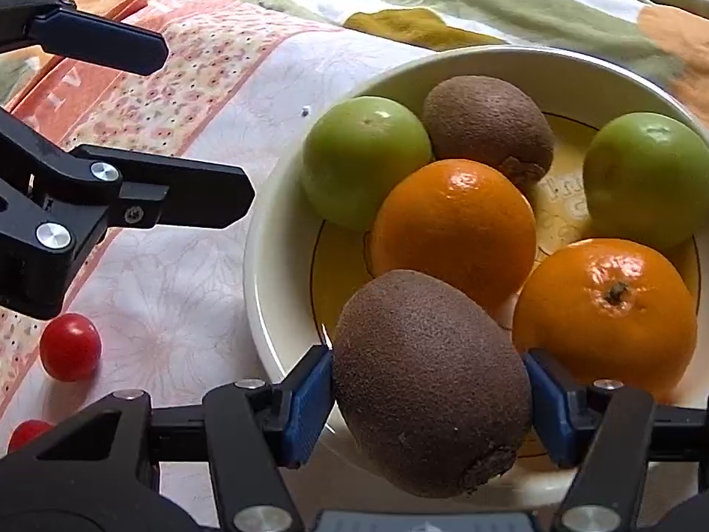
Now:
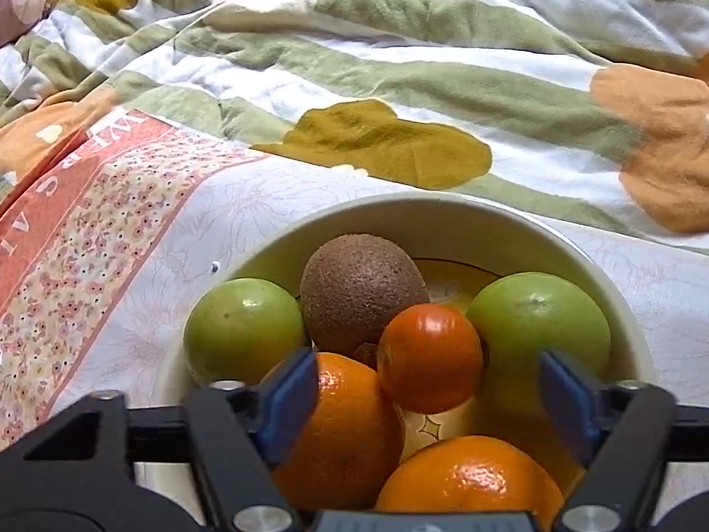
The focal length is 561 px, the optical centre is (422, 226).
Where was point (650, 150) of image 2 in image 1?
[691, 83]
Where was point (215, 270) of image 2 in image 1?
[306, 113]
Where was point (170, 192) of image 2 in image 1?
[250, 47]
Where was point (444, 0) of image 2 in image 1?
out of view
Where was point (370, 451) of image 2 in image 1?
[516, 253]
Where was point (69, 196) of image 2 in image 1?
hidden
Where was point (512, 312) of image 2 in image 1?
[641, 136]
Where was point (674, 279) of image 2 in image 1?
out of view
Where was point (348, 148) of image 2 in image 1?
hidden
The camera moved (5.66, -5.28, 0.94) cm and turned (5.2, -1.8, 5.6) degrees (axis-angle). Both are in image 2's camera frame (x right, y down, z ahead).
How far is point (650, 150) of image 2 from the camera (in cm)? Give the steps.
Match in image 1: (691, 83)
Lens distortion: too large to triangulate
Estimated depth ≈ 50.0 cm
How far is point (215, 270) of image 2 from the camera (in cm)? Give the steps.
Match in image 1: (306, 113)
Lens distortion: too large to triangulate
Estimated depth ≈ 29.8 cm
